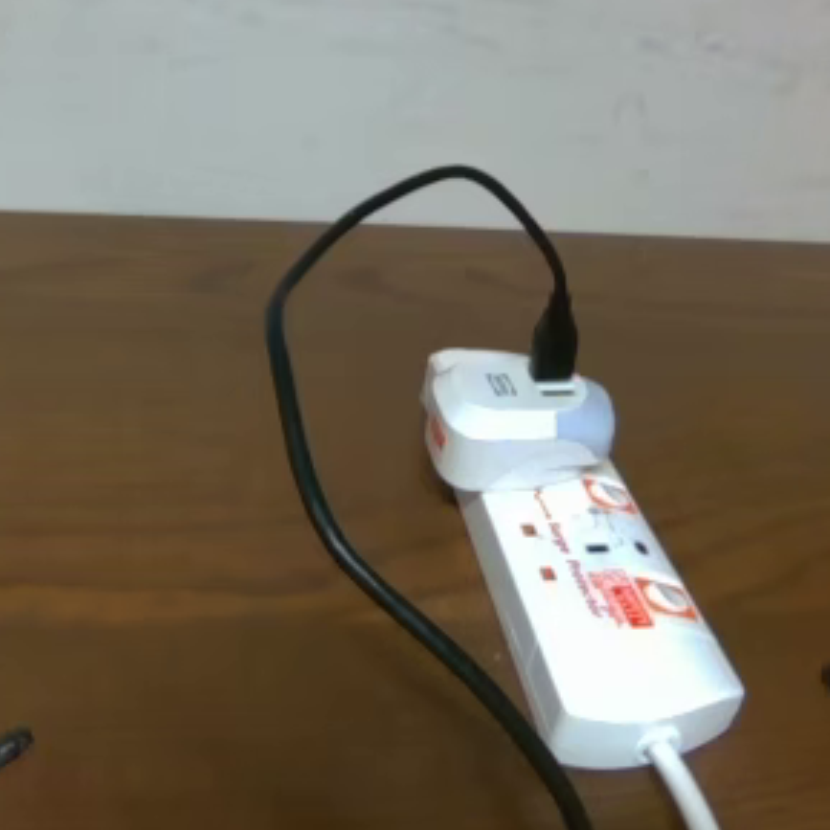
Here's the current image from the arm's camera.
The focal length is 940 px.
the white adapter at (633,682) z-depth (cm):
28.3
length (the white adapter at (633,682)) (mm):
157
